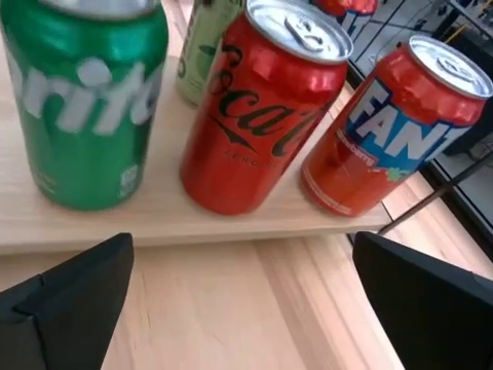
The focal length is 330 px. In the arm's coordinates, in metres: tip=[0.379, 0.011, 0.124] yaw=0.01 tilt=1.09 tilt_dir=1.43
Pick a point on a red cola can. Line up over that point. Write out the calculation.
Red cola can: pixel (261, 113)
Spot straight below the gripper: (171, 351)
Gap right in the picture ≈ 0.011 m
Gap up in the picture ≈ 0.072 m
Picture right, in the arm's axes = (cos(yaw), sin(yaw)) = (cos(0.01), sin(0.01)) = (1.000, 0.010)
Picture up, in the arm's axes = (-sin(yaw), cos(yaw)) = (-0.010, 1.000)
Move = gap right * picture right + gap up * picture up = 0.011 * (1.000, 0.010) + 0.072 * (-0.010, 1.000) = (0.010, 0.072) m
Goal = tip + move = (0.379, 0.011) + (0.010, 0.072) = (0.389, 0.083) m
Distance to move = sqrt(0.010^2 + 0.072^2) = 0.073 m
Lined up already (within 0.02 m)? 0.073 >= 0.02, so no
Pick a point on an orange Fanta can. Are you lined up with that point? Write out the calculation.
Orange Fanta can: pixel (383, 134)
Spot straight below the gripper: (171, 351)
Gap right in the picture ≈ 0.096 m
Gap up in the picture ≈ 0.097 m
Picture right, in the arm's axes = (cos(yaw), sin(yaw)) = (cos(0.01), sin(0.01)) = (1.000, 0.010)
Picture up, in the arm's axes = (-sin(yaw), cos(yaw)) = (-0.010, 1.000)
Move = gap right * picture right + gap up * picture up = 0.096 * (1.000, 0.010) + 0.097 * (-0.010, 1.000) = (0.095, 0.098) m
Goal = tip + move = (0.379, 0.011) + (0.095, 0.098) = (0.474, 0.109) m
Distance to move = sqrt(0.095^2 + 0.098^2) = 0.136 m
Lined up (within 0.02 m)? 0.136 >= 0.02, so no
